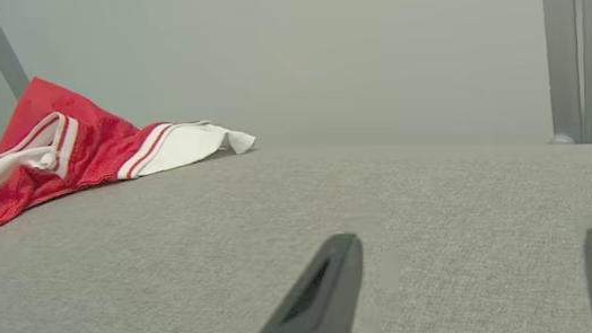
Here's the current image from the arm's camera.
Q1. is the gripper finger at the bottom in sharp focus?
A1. No, it looks soft and blurry.

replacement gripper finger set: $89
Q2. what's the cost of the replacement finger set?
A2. $89

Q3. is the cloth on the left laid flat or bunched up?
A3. It's bunched up and crumpled.

Q4. Which object has the greater depth, the spot at (234, 88) or the spot at (581, 316)? Tell me briefly.
A4. The spot at (234, 88).

Q5. Camera distance of the garment located at (59, 161) (centimeters)? Roughly is fine. Answer in a sentence.
A5. It's 58 cm away.

Q6. Which is nearest the camera out of the spot at (510, 116) and the spot at (246, 243)? Answer in a sentence.
A6. I'd say the spot at (246, 243).

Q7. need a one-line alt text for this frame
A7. A crumpled red and white cloth lies on a grey fabric surface, with a dark gripper finger in the foreground.

Q8. Check whether the spot at (472, 300) lies at a greater depth than the spot at (48, 326).
A8. no

